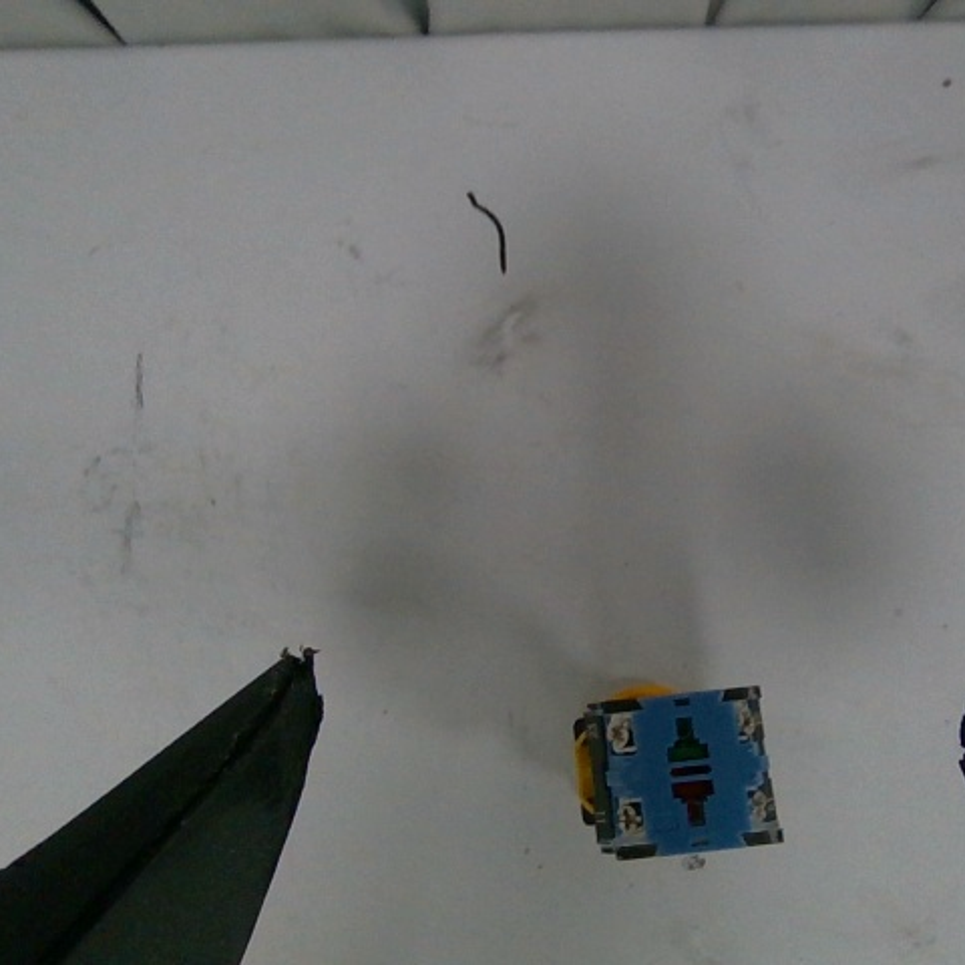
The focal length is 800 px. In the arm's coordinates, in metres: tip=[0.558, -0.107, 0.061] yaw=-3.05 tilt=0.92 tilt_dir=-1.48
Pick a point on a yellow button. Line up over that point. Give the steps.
Yellow button: pixel (692, 773)
Where the gripper would land: (596, 724)
Offset right in the picture ≈ 0.019 m
Offset up in the picture ≈ -0.009 m
Picture right, in the arm's axes = (cos(yaw), sin(yaw)) = (cos(-3.05), sin(-3.05)) = (-0.996, -0.091)
Picture up, in the arm's axes = (-sin(yaw), cos(yaw)) = (0.091, -0.996)
Move = offset right × picture right + offset up × picture up = 0.019 × (-0.996, -0.091) + (-0.009) × (0.091, -0.996) = (-0.020, 0.007) m
New position = tip + move = (0.558, -0.107) + (-0.020, 0.007) = (0.538, -0.100) m
Length of the move = √((-0.020)² + 0.007²) = 0.021 m
Already lined up (within 0.02 m)? 0.021 ≥ 0.02, so no
